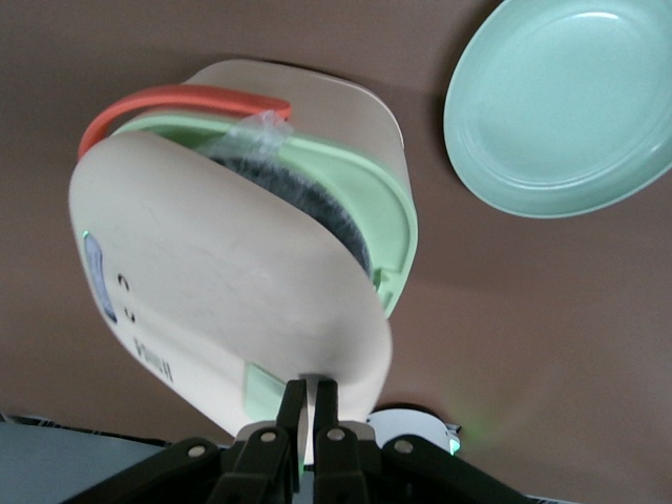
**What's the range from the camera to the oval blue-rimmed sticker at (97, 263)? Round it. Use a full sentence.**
The camera depth at the oval blue-rimmed sticker at (97, 263) is 21 cm.

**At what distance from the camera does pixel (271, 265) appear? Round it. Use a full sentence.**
Relative to the camera, pixel (271, 265) sits at a depth of 14 cm.

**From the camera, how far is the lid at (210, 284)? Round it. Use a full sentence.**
The estimated depth of the lid at (210, 284) from the camera is 16 cm.

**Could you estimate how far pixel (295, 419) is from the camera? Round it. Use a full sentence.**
Relative to the camera, pixel (295, 419) sits at a depth of 12 cm.

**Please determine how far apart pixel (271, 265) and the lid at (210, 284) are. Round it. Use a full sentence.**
As the crow flies, pixel (271, 265) to the lid at (210, 284) is 3 cm.

